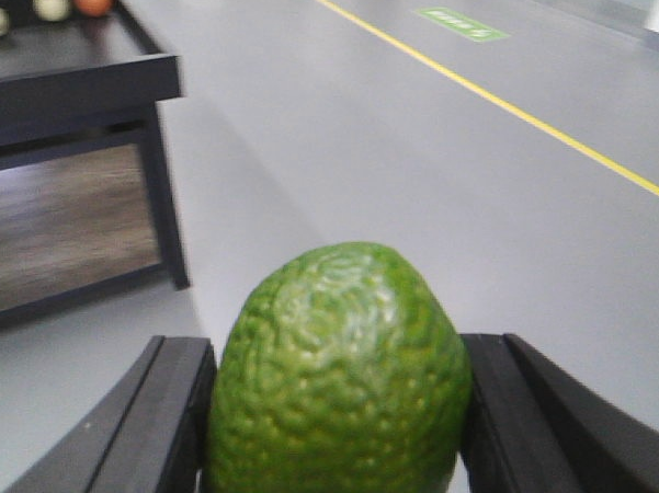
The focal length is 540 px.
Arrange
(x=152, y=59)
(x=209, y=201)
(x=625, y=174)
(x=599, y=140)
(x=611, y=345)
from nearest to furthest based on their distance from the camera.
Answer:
(x=152, y=59) < (x=611, y=345) < (x=209, y=201) < (x=625, y=174) < (x=599, y=140)

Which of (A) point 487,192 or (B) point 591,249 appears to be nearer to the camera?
(B) point 591,249

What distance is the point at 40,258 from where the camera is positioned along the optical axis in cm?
135.2

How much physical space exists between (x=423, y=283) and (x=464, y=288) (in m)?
1.60

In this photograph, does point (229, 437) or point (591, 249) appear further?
point (591, 249)

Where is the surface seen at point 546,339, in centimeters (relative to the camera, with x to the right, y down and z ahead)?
(60.6, 25.9, 152.7)

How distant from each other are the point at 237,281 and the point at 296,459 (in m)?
1.60

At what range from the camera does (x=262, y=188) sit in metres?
2.08

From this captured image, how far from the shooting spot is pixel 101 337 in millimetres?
1480

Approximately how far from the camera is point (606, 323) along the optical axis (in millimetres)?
1578

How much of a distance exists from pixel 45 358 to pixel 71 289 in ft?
0.60

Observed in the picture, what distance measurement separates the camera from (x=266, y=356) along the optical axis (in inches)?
4.03

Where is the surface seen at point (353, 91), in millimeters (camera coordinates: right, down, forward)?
(127, -808, 2797)

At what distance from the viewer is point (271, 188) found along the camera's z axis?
2077mm

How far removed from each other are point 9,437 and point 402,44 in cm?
298.1

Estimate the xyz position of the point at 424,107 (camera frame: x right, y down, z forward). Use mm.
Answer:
(473, -689, 2667)

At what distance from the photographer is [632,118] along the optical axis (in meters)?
2.61

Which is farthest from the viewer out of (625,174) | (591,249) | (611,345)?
(625,174)

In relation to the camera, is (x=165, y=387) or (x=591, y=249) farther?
(x=591, y=249)

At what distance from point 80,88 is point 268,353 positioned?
1171mm

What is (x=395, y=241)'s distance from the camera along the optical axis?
6.027 feet

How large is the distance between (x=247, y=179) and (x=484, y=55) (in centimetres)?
190.1

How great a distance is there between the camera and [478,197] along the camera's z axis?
6.766 feet
